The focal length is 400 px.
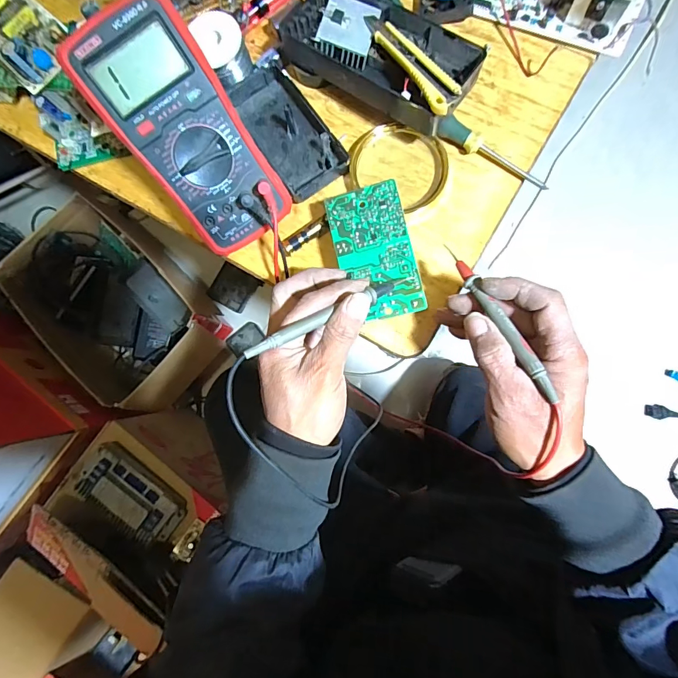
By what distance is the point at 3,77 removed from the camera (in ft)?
1.309

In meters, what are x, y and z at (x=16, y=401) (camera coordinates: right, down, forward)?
(-0.515, 0.101, 0.648)

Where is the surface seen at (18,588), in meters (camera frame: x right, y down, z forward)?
(-0.527, 0.411, 0.666)

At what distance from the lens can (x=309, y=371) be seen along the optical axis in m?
0.285

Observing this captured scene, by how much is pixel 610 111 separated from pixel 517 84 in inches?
27.62

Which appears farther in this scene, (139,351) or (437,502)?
(139,351)

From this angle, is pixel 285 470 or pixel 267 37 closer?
pixel 285 470

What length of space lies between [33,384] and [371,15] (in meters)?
0.761

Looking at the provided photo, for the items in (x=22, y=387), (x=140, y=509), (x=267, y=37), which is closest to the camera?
(x=267, y=37)

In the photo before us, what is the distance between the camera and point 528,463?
284 millimetres

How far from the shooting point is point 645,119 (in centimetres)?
86.9

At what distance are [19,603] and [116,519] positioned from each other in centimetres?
26.6

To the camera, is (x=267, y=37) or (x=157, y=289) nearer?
(x=267, y=37)

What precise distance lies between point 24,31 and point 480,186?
0.450m

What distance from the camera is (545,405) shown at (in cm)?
26.9

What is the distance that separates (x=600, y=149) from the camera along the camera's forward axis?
0.889 m

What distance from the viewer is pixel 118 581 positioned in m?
0.591

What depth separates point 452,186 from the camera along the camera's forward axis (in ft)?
1.242

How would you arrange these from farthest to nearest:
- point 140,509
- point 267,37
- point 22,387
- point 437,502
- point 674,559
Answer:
point 22,387 > point 140,509 > point 437,502 > point 267,37 > point 674,559

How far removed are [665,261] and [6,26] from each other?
1.134 meters

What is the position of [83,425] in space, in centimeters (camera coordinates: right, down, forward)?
(-43.0, 14.7, 68.2)

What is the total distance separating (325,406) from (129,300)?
70.3 centimetres

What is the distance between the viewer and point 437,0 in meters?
0.384
